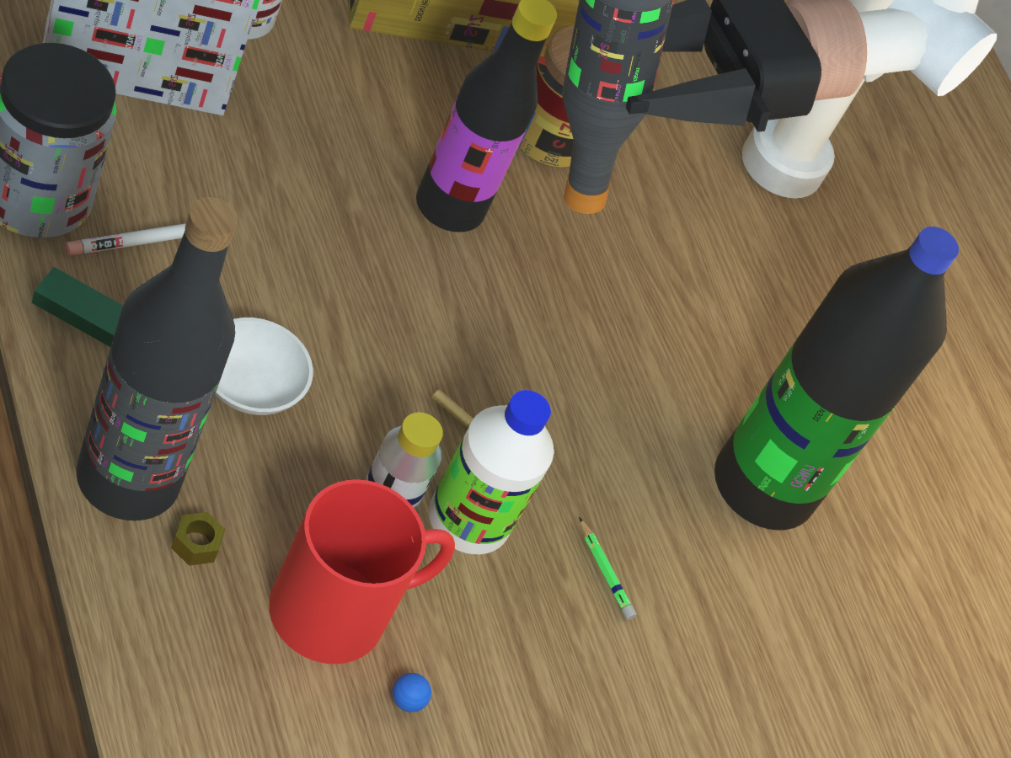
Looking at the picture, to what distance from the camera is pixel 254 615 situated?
5.383ft

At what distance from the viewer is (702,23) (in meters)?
1.598

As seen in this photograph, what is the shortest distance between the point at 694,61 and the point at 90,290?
64.6 cm

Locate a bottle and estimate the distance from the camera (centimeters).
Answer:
(494, 473), 164.6 centimeters

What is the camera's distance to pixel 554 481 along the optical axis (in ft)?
5.869

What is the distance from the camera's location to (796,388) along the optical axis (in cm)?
171.6

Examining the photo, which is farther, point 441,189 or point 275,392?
point 441,189

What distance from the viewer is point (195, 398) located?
60.88 inches

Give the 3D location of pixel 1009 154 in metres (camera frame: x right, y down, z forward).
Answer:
(0.469, -0.209, 2.168)

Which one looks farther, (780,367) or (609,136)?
(780,367)

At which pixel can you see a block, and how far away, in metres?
[78, 305], 1.730 metres

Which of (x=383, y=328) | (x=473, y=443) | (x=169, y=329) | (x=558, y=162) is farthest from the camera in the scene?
(x=558, y=162)

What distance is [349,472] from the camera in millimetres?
1736

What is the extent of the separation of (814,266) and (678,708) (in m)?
0.475

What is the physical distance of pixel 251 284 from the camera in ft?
5.937

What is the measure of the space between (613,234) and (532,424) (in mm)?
373

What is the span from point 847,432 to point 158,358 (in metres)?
0.525

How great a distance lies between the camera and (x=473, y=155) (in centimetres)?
183.1

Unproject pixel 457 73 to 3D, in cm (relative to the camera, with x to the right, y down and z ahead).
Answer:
(-4.1, -26.3, 201.0)
